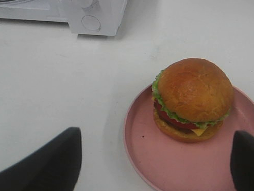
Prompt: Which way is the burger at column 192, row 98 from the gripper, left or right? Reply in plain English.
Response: Right for the burger at column 192, row 98.

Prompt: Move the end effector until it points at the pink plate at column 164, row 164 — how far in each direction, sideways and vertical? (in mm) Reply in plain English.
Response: Move the gripper 11 millimetres to the right and 161 millimetres down.

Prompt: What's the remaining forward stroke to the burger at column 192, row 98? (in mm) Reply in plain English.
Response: Around 198 millimetres forward.

